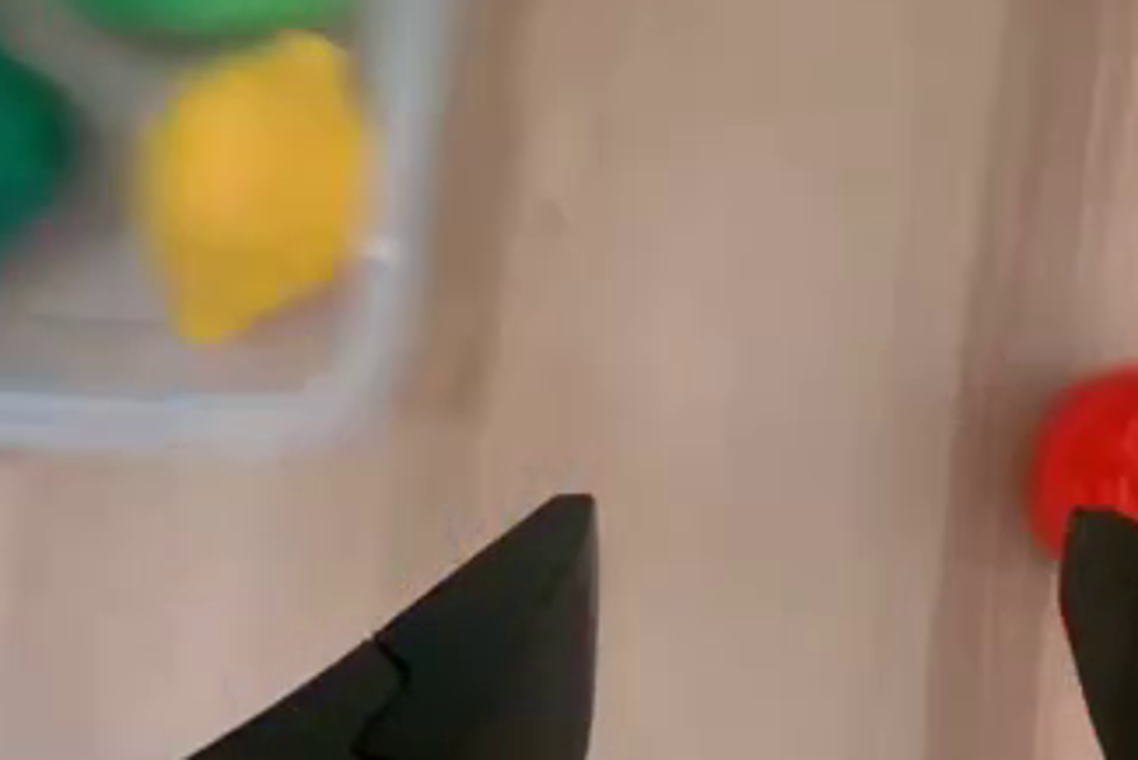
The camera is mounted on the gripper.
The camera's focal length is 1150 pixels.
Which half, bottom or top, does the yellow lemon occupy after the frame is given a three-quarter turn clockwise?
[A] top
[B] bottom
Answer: [B]
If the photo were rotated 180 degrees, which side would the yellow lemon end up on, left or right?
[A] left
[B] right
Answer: [B]
